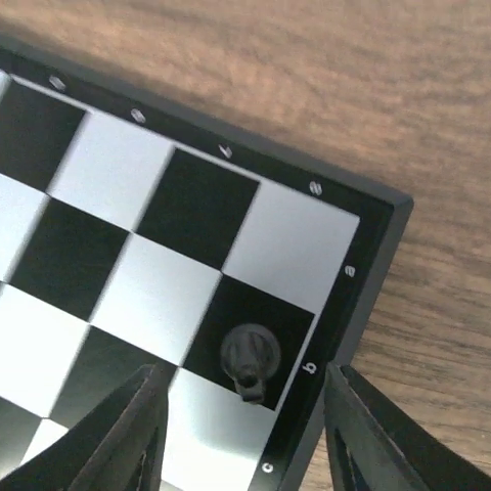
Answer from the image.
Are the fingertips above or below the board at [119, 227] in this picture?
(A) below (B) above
(A)
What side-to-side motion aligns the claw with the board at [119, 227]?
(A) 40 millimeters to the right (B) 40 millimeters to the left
(B)
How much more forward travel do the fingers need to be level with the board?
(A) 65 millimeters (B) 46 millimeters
(B)
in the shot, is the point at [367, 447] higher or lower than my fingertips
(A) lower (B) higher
(A)
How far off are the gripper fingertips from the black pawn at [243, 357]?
7 millimeters
